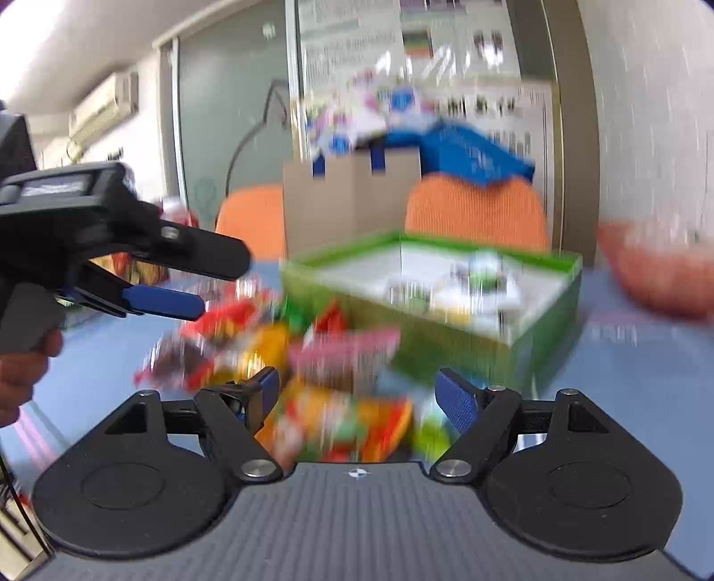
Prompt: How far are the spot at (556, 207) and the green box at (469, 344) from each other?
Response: 97.1 cm

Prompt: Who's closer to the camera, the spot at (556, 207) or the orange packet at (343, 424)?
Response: the orange packet at (343, 424)

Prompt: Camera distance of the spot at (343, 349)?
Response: 20.8 cm

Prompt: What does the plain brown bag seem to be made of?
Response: paper or cardboard

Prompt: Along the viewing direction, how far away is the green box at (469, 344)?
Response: 19.6 cm

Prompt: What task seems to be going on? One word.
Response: sorting

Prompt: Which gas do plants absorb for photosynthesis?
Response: carbon dioxide

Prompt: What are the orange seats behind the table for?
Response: sitting on

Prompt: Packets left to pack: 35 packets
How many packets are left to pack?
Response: 35 packets

